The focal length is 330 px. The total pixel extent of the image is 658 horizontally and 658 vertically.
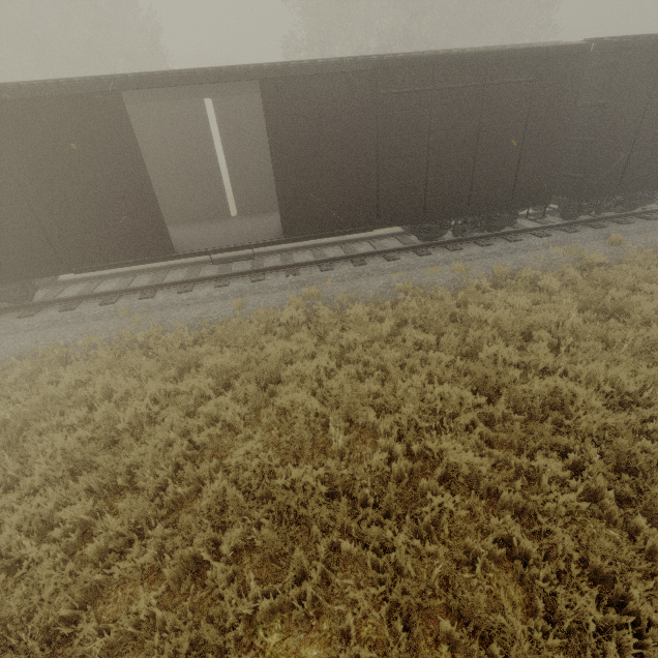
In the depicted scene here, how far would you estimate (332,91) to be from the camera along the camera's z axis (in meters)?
7.31

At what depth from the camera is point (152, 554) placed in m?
4.04

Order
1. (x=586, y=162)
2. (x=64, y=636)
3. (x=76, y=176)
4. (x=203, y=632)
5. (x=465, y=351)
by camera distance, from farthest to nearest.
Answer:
(x=586, y=162), (x=76, y=176), (x=465, y=351), (x=64, y=636), (x=203, y=632)

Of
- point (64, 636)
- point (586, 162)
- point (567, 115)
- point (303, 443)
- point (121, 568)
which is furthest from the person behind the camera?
point (586, 162)

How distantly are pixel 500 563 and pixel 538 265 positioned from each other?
831 centimetres

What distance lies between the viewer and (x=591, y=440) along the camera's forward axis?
4.60m

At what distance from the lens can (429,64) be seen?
7.40 metres

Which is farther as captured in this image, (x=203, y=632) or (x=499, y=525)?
(x=499, y=525)

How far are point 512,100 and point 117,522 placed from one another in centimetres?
1157

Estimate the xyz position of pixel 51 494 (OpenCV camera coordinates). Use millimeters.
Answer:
(-3906, 2324, 4656)

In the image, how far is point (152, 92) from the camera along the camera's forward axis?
8.90 m

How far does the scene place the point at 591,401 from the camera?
499 centimetres

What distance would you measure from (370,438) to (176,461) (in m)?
3.09

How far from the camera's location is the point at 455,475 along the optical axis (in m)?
4.48

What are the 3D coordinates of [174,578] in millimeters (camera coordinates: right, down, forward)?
(-1776, 2874, 3803)

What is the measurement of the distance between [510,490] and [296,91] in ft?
27.7

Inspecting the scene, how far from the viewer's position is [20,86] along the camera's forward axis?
642 cm

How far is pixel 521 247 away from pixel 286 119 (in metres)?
7.86

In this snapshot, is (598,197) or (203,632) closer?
(203,632)

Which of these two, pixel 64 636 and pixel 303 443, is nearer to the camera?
pixel 64 636

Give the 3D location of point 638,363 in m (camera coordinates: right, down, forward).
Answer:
(5.70, 0.64, 6.08)

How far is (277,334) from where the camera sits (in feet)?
25.7

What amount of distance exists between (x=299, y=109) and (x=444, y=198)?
4381 mm
